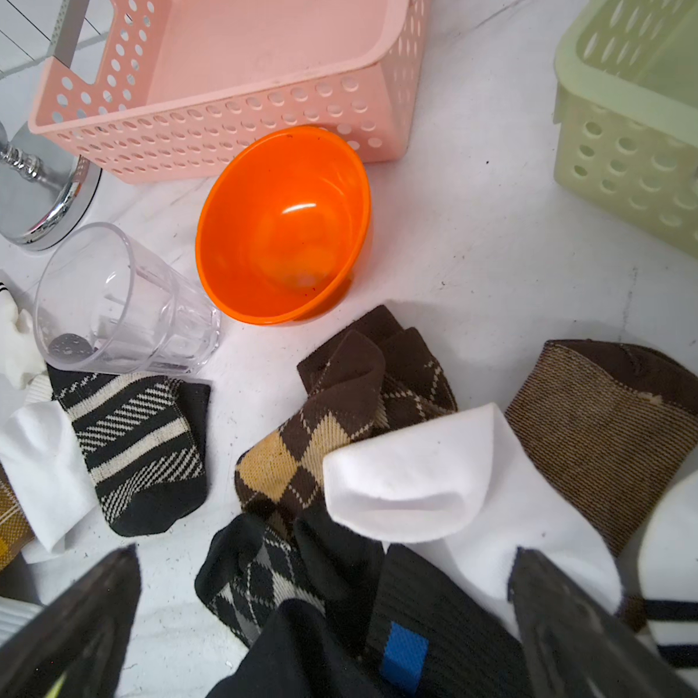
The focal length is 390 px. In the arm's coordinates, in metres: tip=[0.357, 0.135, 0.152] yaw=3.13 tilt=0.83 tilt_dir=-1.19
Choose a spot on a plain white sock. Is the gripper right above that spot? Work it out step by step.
Plain white sock: pixel (441, 483)
Spot straight below the gripper: (393, 532)
Offset right in the image ≈ 0.019 m
Offset up in the image ≈ 0.018 m
Image right, in the arm's axes = (cos(yaw), sin(yaw)) = (cos(3.13), sin(3.13)) = (-1.000, 0.012)
Image up, in the arm's axes = (-sin(yaw), cos(yaw)) = (-0.012, -1.000)
Move = offset right * image right + offset up * image up = 0.019 * (-1.000, 0.012) + 0.018 * (-0.012, -1.000) = (-0.019, -0.018) m
Target = tip + move = (0.357, 0.135) + (-0.019, -0.018) = (0.338, 0.117) m
Length of the move = sqrt((-0.019)^2 + (-0.018)^2) = 0.026 m
Lined up (within 0.02 m)? 0.026 >= 0.02, so no
